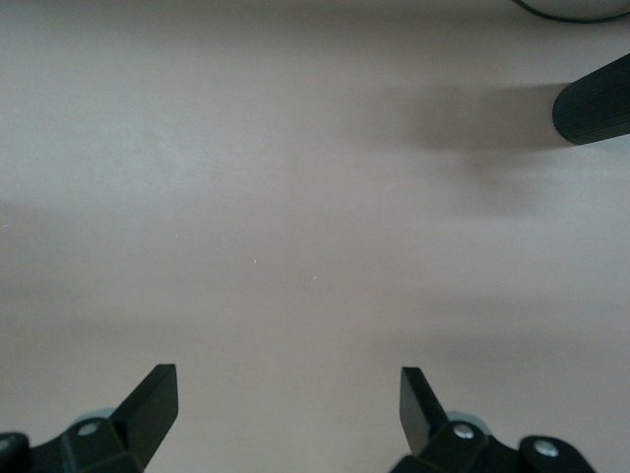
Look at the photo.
> camera to the spot at pixel (78, 187) distance pls
Options: 0.917 metres | 0.400 metres | 0.605 metres
0.605 metres
> Does the spot at pixel (154, 395) appear deeper in the image than the spot at pixel (588, 451)?
Options: Yes | No
No
> If I'm looking through this camera, how far away is the spot at pixel (212, 260)?
Options: 0.282 metres | 0.610 metres
0.610 metres
> Give the depth of the spot at pixel (526, 426) relative to the camera.
Options: 3.651 metres | 2.020 metres | 0.618 metres | 1.118 metres
0.618 metres
> I'm wondering how far the spot at pixel (377, 434) is from the spot at pixel (212, 260).
Options: 0.569 metres | 0.393 metres
0.393 metres
> Let me know the depth of the spot at pixel (318, 47).
Options: 0.265 metres | 0.579 metres | 1.264 metres
0.579 metres
